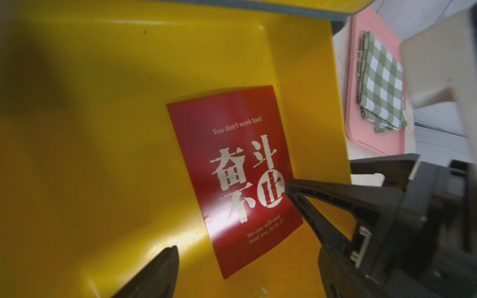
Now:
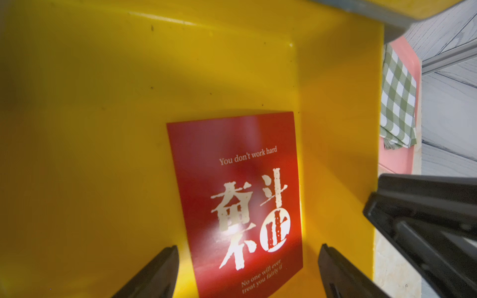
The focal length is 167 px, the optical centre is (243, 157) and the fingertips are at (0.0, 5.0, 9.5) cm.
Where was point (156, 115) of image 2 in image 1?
[158, 99]
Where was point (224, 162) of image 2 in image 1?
[217, 132]
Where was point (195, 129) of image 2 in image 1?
[190, 107]
